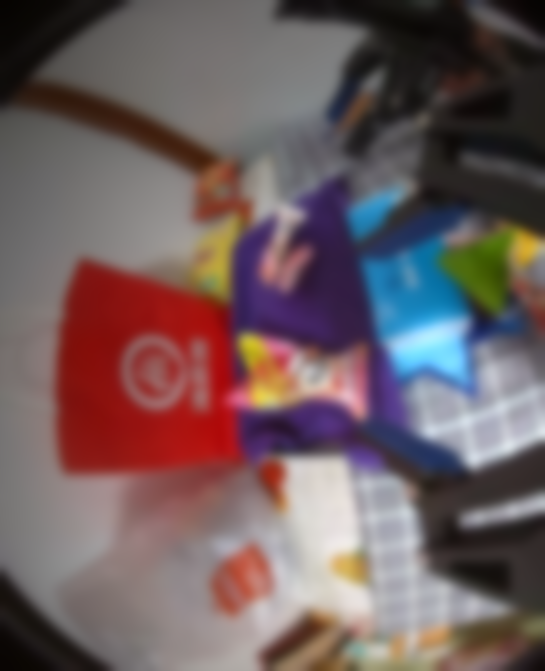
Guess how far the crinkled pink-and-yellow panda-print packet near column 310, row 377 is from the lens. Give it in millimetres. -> ~241 mm
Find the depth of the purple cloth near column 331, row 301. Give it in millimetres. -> ~314 mm
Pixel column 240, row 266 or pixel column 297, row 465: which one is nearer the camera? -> pixel column 297, row 465
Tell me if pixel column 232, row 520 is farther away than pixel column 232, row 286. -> no
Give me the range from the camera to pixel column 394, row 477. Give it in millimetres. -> ~226 mm
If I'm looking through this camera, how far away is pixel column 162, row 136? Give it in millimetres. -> ~438 mm
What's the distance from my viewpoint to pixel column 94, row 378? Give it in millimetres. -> ~203 mm
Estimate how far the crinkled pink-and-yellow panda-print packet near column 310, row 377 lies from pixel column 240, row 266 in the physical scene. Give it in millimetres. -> ~247 mm
